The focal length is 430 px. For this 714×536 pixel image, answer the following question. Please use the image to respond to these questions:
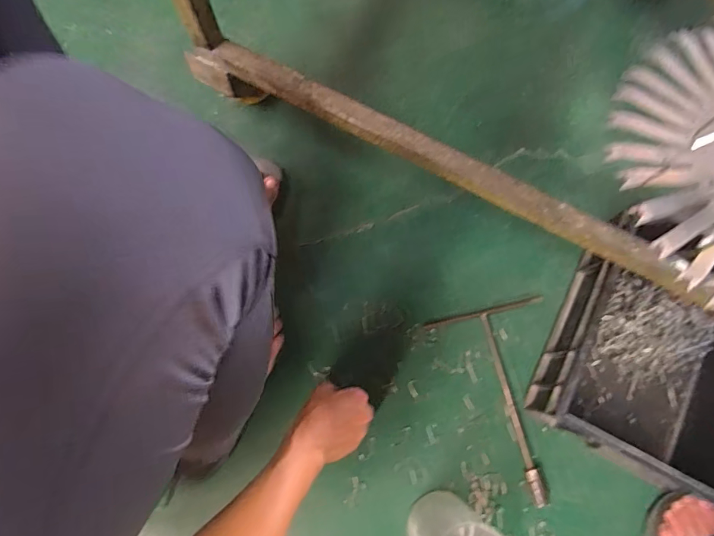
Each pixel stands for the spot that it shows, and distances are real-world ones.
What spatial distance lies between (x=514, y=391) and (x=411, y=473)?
0.20 metres

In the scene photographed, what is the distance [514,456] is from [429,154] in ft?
1.49

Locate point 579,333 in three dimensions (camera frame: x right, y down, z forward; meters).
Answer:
(0.303, 0.090, 0.591)

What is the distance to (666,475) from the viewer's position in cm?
53.0

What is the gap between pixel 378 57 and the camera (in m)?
0.76

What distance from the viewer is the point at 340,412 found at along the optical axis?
542mm

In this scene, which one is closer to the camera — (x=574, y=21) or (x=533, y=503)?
(x=533, y=503)

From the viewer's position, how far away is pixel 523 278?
717mm

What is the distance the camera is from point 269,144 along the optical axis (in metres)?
0.75

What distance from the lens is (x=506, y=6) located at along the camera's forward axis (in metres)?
0.80

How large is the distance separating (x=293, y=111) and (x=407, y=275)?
338mm

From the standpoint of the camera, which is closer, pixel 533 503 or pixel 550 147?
pixel 533 503

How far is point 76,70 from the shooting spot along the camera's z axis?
16.0 cm

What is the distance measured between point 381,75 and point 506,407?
586mm

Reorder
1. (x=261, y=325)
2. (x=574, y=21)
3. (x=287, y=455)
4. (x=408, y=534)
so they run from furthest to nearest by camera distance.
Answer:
(x=574, y=21)
(x=408, y=534)
(x=287, y=455)
(x=261, y=325)

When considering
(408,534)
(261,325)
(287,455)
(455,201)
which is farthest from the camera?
(455,201)

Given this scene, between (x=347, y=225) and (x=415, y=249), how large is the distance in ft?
0.39

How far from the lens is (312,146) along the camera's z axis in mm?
744

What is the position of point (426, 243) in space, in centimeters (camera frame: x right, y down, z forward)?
(11.5, -4.0, 71.3)

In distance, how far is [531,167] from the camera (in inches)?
30.08

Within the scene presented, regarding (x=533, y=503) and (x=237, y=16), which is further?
(x=237, y=16)

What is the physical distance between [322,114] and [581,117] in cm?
48.4

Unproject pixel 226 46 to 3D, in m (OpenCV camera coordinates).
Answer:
(-0.172, -0.292, 0.571)
